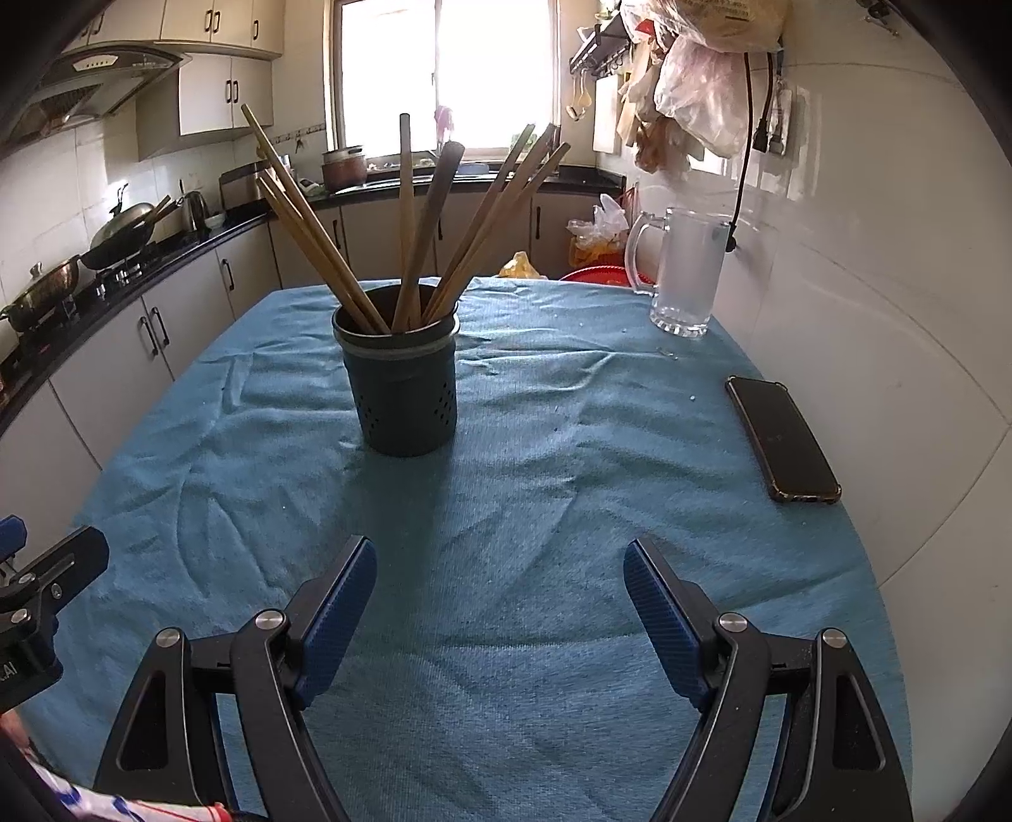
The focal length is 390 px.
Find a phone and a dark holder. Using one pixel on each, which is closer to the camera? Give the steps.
Phone: pixel (792, 460), depth ≈ 26.1 cm
Dark holder: pixel (402, 378), depth ≈ 23.0 cm
Compare the depths: 23.0 < 26.1
Closer to the camera: dark holder
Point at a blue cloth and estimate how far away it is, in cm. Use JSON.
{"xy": [500, 683], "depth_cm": 16.1}
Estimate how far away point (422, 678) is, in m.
0.16
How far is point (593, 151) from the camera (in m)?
1.42
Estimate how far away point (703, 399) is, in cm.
33.3
